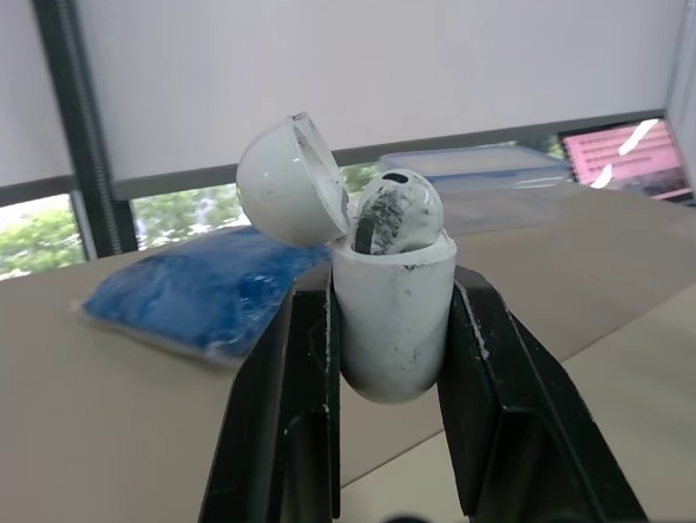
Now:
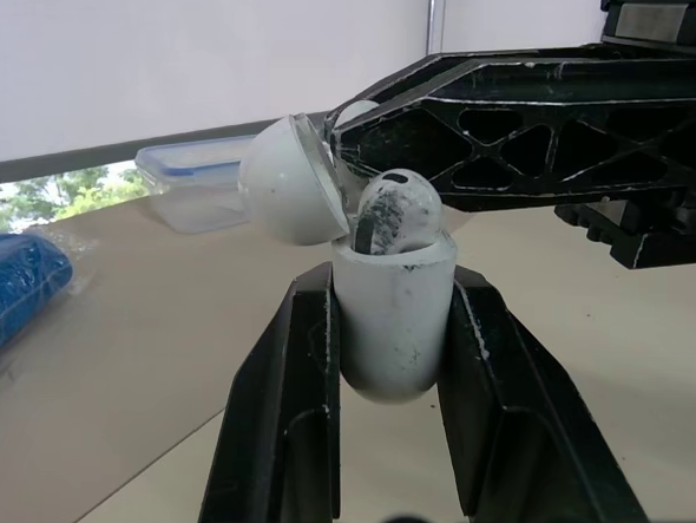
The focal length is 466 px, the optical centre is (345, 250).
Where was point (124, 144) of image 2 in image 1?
[359, 149]
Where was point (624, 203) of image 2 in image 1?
out of view
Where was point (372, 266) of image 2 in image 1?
moved
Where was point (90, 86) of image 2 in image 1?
[339, 97]
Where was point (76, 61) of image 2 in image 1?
[331, 75]
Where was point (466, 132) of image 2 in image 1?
moved
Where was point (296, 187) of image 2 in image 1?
moved
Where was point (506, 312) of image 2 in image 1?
on the gripper
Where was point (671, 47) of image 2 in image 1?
out of view
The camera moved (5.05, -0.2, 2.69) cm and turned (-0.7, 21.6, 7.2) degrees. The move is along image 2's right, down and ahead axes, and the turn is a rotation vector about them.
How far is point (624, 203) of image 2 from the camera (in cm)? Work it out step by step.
Match in image 1: out of view, so can't triangulate
Depth by eye ~ 10.0 cm
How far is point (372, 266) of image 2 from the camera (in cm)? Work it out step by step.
Match in image 1: it moved, so can't triangulate
Depth by eye ~ 6.8 cm
